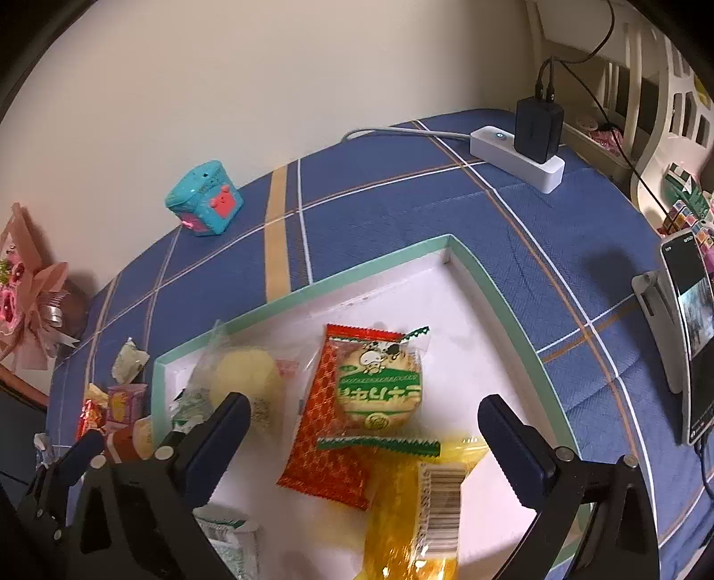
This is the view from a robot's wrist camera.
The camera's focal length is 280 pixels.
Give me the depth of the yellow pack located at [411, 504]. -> about 9.8 cm
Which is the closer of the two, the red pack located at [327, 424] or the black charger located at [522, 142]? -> the red pack
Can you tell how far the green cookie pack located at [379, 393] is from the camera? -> about 14.2 cm
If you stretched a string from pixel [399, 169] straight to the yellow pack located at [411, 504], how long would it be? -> about 32.1 cm
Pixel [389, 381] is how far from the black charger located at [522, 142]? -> about 27.4 cm
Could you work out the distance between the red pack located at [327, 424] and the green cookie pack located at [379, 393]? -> about 4.4 cm
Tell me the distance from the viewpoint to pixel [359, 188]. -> about 28.8 cm
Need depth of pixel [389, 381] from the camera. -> about 14.4 cm
